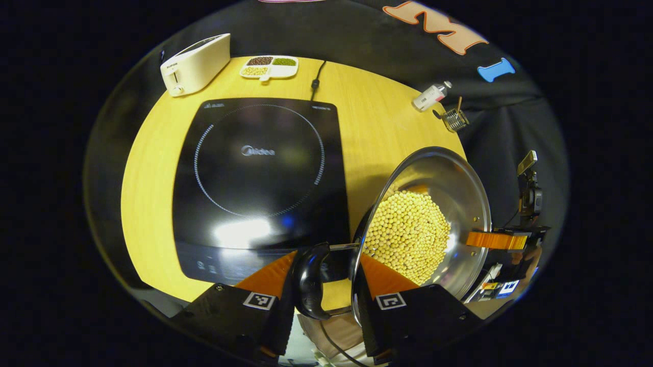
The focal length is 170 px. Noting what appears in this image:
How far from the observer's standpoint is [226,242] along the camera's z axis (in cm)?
16.3

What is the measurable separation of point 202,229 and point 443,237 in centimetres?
34.2

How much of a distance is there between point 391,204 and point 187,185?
10.66 inches

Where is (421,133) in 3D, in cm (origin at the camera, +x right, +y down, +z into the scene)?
(22.6, -14.4, 32.0)

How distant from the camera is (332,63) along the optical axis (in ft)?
1.026

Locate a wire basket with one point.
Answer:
(454,120)

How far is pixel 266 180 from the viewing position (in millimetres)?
198

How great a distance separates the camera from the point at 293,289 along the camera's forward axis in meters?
0.086

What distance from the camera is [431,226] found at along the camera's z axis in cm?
19.2

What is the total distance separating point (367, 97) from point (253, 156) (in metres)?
0.279

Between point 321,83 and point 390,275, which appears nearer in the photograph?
point 390,275

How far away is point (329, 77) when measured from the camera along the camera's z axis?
0.949 feet

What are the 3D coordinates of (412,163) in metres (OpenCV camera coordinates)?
(0.089, -0.027, 0.148)

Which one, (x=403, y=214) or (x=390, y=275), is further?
(x=403, y=214)

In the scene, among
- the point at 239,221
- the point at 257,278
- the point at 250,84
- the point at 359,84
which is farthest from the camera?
the point at 359,84

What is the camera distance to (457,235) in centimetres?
19.1

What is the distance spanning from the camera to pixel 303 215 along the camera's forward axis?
0.201 metres

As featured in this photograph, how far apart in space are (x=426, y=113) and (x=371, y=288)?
494 millimetres
